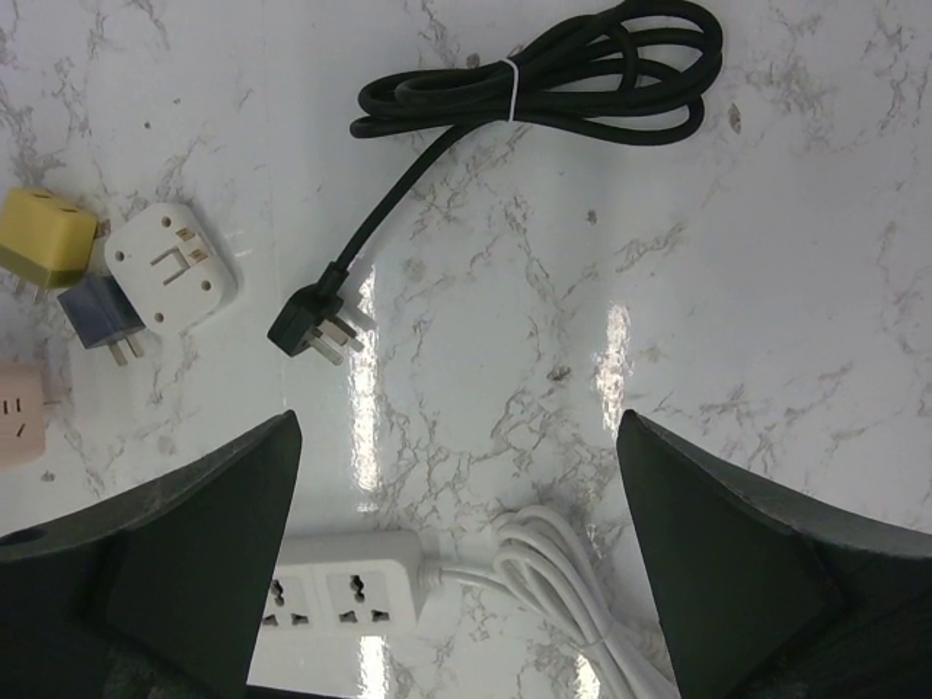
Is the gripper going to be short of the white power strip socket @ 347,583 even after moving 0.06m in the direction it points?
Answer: No
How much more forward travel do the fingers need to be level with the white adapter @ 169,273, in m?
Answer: The gripper's remaining advance to be level with the white adapter @ 169,273 is 0.16m.
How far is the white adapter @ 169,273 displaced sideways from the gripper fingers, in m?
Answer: Seen from the wrist camera, the white adapter @ 169,273 is offset from the fingertips by 0.16m to the left.
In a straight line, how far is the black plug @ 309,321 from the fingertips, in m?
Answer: The distance separating the black plug @ 309,321 from the fingertips is 0.16m.
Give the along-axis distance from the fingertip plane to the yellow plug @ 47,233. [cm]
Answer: The fingertips would come level with the yellow plug @ 47,233 after a forward move of 17cm.
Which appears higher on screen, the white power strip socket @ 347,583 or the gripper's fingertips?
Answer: In the picture, the gripper's fingertips appear higher than the white power strip socket @ 347,583.
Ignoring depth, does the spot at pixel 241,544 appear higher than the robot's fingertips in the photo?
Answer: No.
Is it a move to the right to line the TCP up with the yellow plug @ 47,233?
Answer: No
